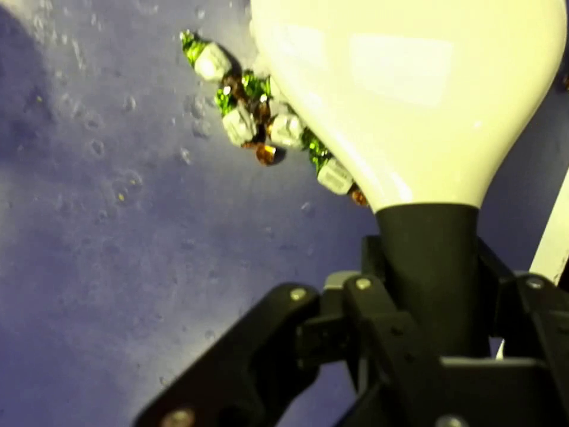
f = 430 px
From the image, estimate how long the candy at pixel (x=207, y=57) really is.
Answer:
Approx. 41 millimeters
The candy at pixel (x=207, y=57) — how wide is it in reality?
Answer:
Approx. 22 millimeters
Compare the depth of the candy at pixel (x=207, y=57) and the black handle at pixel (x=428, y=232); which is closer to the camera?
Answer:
The black handle
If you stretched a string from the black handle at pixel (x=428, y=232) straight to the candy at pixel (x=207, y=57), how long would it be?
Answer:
Approx. 211 millimeters
